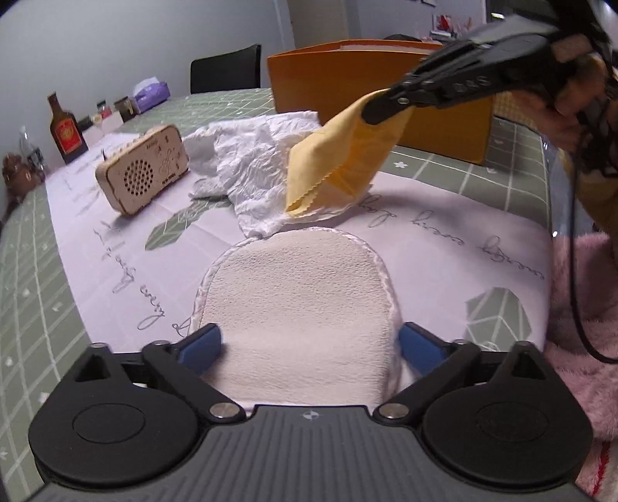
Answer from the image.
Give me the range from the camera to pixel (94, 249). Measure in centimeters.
27.3
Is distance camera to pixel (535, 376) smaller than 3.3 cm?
no
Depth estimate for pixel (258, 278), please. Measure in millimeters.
162
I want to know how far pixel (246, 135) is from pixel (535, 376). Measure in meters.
0.261
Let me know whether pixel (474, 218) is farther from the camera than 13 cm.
yes
